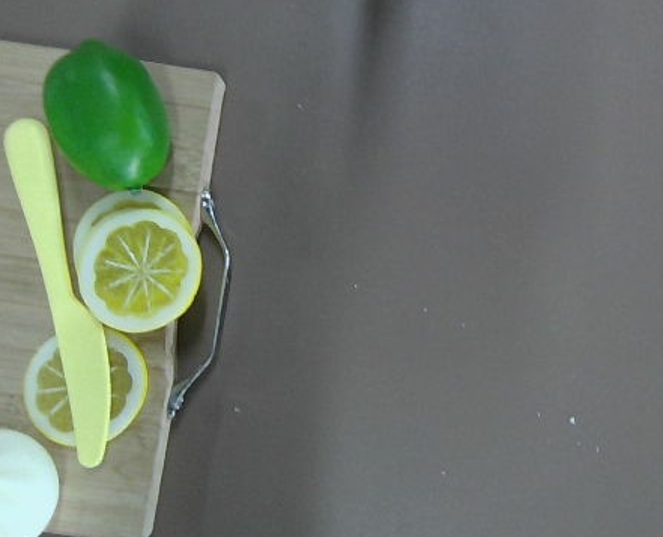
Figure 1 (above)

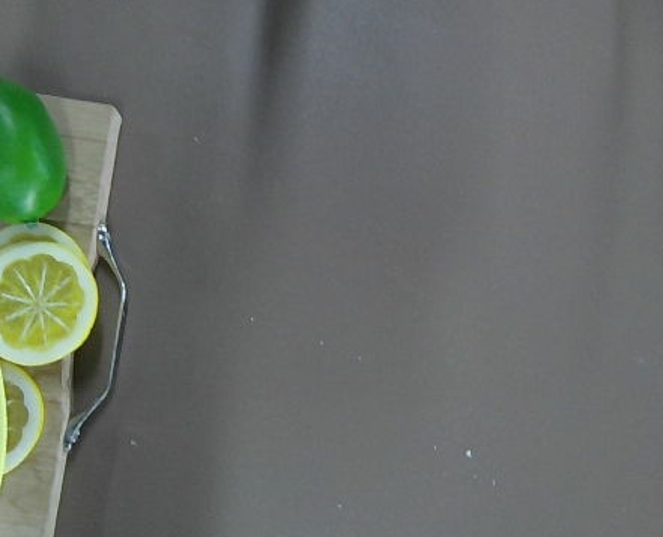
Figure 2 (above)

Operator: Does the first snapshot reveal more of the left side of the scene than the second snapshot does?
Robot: yes
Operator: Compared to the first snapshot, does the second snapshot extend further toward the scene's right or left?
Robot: right
